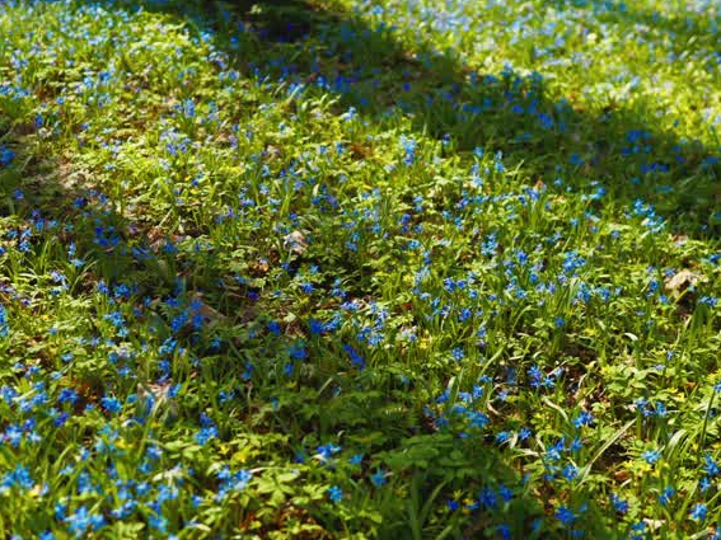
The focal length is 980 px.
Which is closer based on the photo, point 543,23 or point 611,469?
point 611,469

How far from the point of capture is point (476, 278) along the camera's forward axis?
14.0ft

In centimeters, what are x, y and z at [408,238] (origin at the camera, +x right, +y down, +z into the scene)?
(22, -14, 455)

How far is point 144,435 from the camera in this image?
3086mm

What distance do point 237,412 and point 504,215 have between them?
1.94 m

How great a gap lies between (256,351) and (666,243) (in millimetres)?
2060

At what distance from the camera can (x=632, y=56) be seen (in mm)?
7573

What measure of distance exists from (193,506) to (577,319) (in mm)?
1890

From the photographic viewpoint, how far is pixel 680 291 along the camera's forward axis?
4324 mm

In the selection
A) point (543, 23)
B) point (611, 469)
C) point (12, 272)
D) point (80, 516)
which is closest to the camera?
point (80, 516)

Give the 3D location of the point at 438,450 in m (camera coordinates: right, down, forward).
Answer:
(0.25, 0.59, 3.20)

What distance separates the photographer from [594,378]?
379 cm

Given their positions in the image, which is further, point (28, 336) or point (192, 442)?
point (28, 336)

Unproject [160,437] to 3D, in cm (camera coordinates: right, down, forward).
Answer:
(-65, 55, 314)

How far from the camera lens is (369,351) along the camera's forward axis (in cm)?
375

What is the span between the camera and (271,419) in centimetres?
337

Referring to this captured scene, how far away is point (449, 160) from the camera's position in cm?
534

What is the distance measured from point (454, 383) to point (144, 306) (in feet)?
4.31

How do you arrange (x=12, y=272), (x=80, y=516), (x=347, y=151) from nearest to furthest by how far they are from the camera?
(x=80, y=516) < (x=12, y=272) < (x=347, y=151)

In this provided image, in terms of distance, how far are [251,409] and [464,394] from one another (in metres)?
0.75

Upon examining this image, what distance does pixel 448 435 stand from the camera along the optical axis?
129 inches

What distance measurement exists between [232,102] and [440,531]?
12.5ft

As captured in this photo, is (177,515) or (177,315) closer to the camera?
(177,515)
